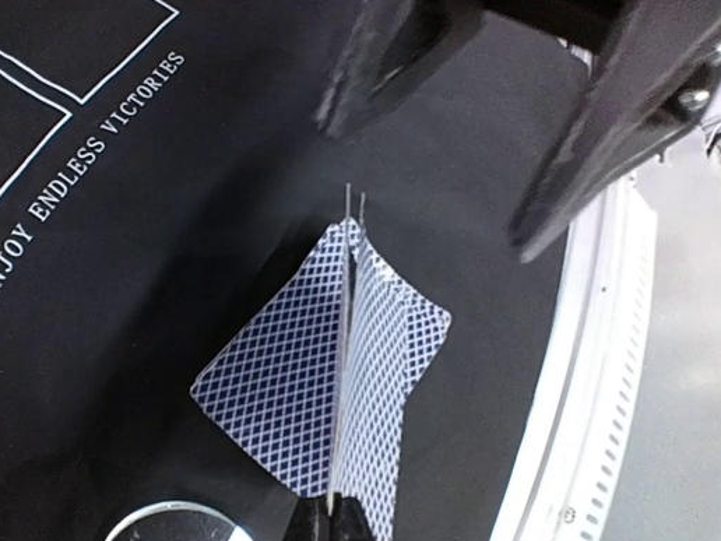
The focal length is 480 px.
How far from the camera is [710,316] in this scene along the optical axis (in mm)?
419

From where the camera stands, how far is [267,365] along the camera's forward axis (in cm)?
14.8

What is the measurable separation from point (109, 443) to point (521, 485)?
0.198 meters

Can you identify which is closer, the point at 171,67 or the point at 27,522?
the point at 27,522

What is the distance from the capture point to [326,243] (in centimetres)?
17.5

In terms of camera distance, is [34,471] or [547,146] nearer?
[34,471]

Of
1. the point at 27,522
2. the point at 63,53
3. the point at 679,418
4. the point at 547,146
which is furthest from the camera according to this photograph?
the point at 679,418

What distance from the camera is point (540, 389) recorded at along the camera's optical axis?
0.804ft

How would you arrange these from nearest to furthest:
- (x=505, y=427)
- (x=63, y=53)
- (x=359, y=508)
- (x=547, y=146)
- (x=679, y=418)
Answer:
(x=359, y=508)
(x=63, y=53)
(x=505, y=427)
(x=547, y=146)
(x=679, y=418)

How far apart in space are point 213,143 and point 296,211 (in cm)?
4.5

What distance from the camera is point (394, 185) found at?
22.5 cm

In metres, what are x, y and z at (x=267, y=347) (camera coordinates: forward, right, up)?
(0.150, -0.030, -0.025)

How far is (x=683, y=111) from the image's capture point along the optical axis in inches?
3.84

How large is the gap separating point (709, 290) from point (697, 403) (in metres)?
0.139

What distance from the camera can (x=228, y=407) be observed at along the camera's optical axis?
13.9 centimetres

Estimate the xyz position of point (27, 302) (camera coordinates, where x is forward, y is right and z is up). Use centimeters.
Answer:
(13.2, -11.1, -1.1)

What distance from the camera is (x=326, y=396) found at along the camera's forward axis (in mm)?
151

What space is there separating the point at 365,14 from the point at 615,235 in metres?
0.301

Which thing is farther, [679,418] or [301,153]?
[679,418]

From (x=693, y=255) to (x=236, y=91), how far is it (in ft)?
1.544

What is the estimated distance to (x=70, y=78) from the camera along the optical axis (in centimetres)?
15.5

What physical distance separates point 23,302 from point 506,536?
0.788 ft

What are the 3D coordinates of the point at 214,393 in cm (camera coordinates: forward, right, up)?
(13.8, -4.4, -3.8)
